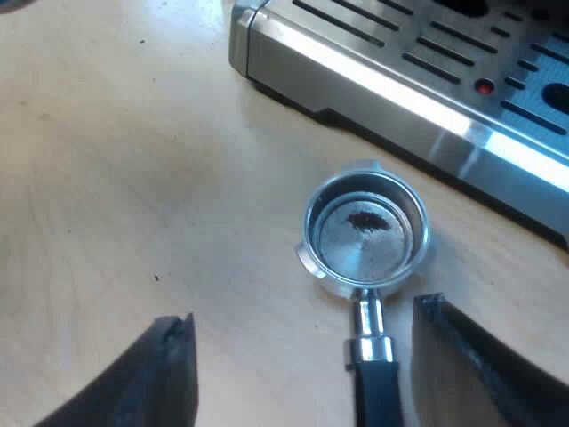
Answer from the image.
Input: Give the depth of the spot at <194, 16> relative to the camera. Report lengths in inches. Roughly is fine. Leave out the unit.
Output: 16
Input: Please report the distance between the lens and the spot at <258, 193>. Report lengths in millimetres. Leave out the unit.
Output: 340
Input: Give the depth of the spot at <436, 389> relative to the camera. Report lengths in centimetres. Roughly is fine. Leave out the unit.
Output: 11
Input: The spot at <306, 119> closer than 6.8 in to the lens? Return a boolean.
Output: False
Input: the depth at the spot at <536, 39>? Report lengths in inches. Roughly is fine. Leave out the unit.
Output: 12
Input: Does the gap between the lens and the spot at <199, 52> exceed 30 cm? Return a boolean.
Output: True
